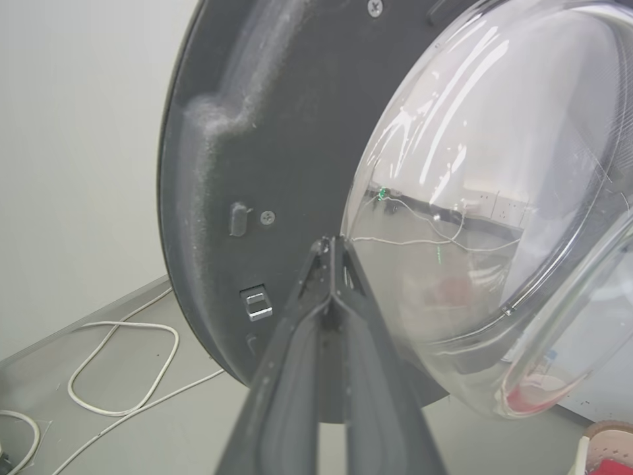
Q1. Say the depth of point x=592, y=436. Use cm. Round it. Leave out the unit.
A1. 41

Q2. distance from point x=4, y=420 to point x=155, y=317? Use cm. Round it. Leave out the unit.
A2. 35

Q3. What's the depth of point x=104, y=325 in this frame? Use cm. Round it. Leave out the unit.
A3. 88

